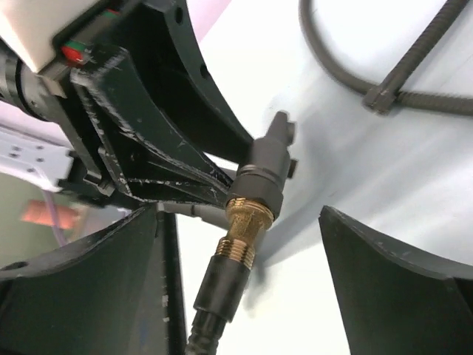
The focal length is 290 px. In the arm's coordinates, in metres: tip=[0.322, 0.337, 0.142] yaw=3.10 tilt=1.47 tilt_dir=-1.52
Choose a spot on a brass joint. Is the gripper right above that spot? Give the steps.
Brass joint: at (250, 217)
Going straight down, the gripper lands at: (245, 215)
Gap right in the picture ≈ 0.002 m
Gap up in the picture ≈ -0.002 m
Picture right, in the arm's axes = (cos(yaw), sin(yaw)) = (cos(3.10), sin(3.10)) = (-0.999, 0.042)
Picture up, in the arm's axes = (-sin(yaw), cos(yaw)) = (-0.042, -0.999)
Move = gap right × picture right + gap up × picture up = 0.002 × (-0.999, 0.042) + (-0.002) × (-0.042, -0.999) = (-0.002, 0.002) m
Goal = tip + move = (0.322, 0.337) + (-0.002, 0.002) = (0.320, 0.339) m
Length of the move = √((-0.002)² + 0.002²) = 0.003 m
Lined up (within 0.02 m)? 0.003 < 0.02, so yes
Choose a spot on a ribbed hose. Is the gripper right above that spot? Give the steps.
Ribbed hose: at (459, 105)
Going straight down, the gripper lands at: (245, 215)
Gap right in the picture ≈ 0.105 m
Gap up in the picture ≈ 0.081 m
Picture right, in the arm's axes = (cos(yaw), sin(yaw)) = (cos(3.10), sin(3.10)) = (-0.999, 0.042)
Picture up, in the arm's axes = (-sin(yaw), cos(yaw)) = (-0.042, -0.999)
Move = gap right × picture right + gap up × picture up = 0.105 × (-0.999, 0.042) + 0.081 × (-0.042, -0.999) = (-0.108, -0.077) m
Goal = tip + move = (0.322, 0.337) + (-0.108, -0.077) = (0.214, 0.260) m
Length of the move = √((-0.108)² + (-0.077)²) = 0.133 m
Lined up (within 0.02 m)? 0.133 ≥ 0.02, so no
